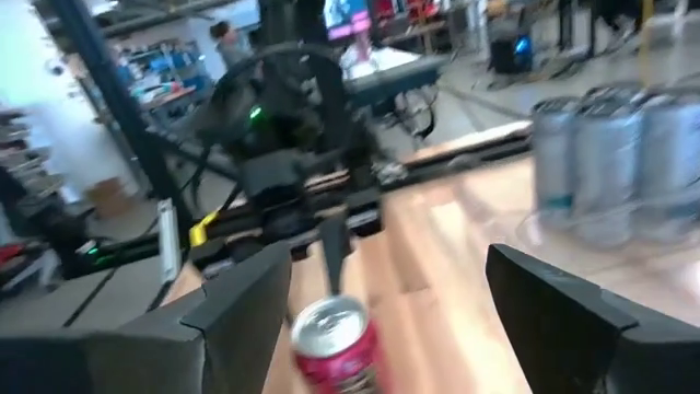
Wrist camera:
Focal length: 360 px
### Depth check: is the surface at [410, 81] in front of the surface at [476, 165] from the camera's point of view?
no

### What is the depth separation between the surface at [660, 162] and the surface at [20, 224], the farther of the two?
Close to 28.0 centimetres.

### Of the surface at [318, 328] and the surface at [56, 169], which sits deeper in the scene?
My answer is the surface at [56, 169].

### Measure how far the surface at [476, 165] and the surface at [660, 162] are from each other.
It's about 37.8 centimetres.

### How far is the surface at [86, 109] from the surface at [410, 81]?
The distance is about 370.3 centimetres.

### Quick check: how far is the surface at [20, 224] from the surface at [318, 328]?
Estimated: 69.8 centimetres.

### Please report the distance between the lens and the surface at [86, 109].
Roughly 347.4 centimetres from the viewpoint.

